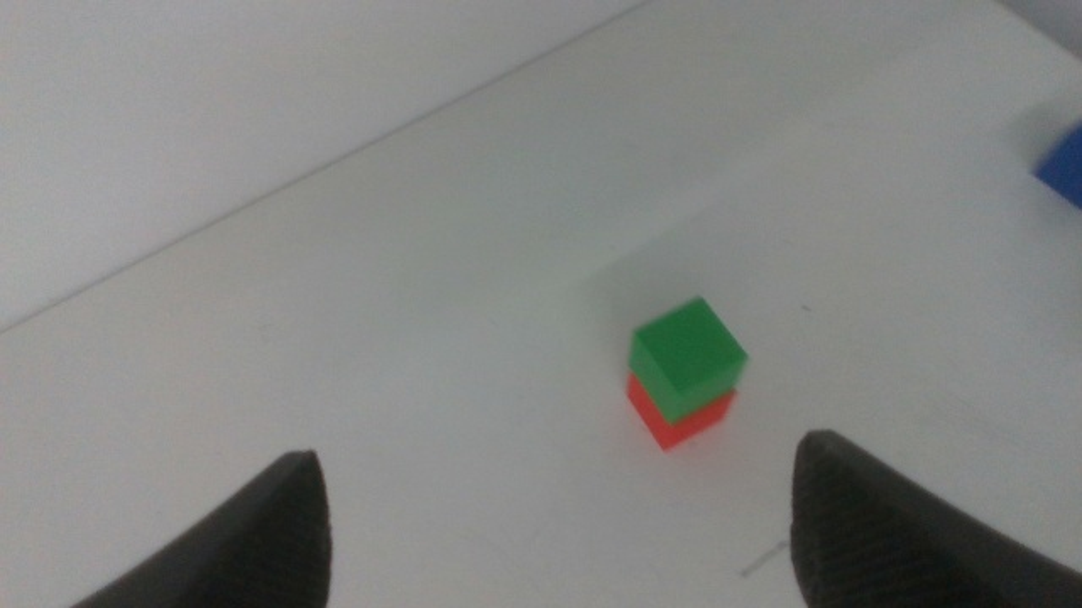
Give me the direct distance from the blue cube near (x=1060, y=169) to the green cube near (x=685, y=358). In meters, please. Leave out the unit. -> 0.363
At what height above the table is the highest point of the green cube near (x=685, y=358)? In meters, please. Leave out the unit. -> 0.119
